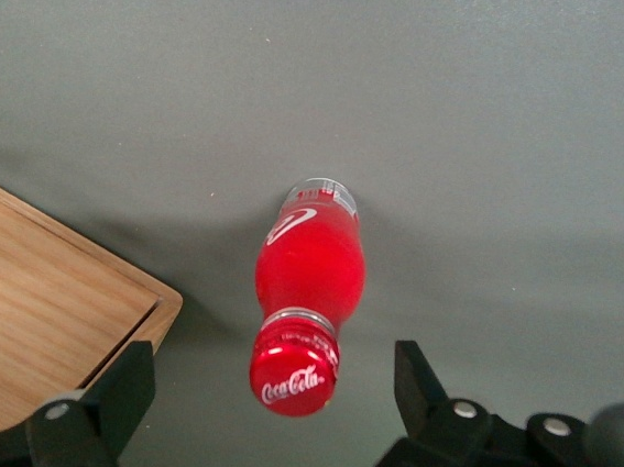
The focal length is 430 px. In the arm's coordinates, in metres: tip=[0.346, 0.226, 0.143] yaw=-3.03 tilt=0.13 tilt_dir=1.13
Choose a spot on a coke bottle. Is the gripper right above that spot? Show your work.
Coke bottle: at (310, 258)
Where the gripper would land: (269, 350)
Error right in the picture ≈ 0.014 m
Error up in the picture ≈ 0.023 m
Picture right, in the arm's axes = (cos(yaw), sin(yaw)) = (cos(-3.03), sin(-3.03)) = (-0.994, -0.111)
Picture up, in the arm's axes = (-sin(yaw), cos(yaw)) = (0.111, -0.994)
Move = error right × picture right + error up × picture up = 0.014 × (-0.994, -0.111) + 0.023 × (0.111, -0.994) = (-0.011, -0.024) m
New position = tip + move = (0.346, 0.226) + (-0.011, -0.024) = (0.335, 0.202) m
Length of the move = √((-0.011)² + (-0.024)²) = 0.026 m
Lined up (within 0.02 m)? 0.026 ≥ 0.02, so no
